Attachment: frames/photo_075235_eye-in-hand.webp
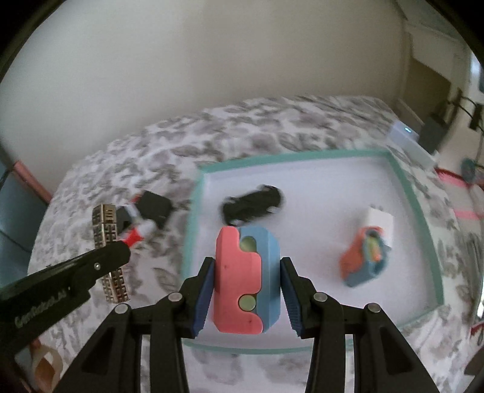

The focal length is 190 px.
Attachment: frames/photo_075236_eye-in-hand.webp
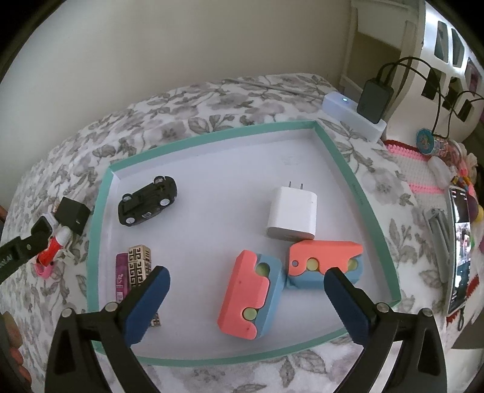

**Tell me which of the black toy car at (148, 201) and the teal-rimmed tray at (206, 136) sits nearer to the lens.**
the black toy car

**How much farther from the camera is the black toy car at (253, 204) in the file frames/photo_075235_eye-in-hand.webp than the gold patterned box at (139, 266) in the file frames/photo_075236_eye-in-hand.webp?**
2.5 inches

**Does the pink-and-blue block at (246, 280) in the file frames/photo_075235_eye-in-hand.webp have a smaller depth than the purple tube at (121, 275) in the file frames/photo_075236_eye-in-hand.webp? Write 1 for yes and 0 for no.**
1

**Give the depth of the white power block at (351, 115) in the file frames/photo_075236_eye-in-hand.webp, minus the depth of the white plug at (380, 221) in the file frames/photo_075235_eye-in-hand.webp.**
2.7 inches

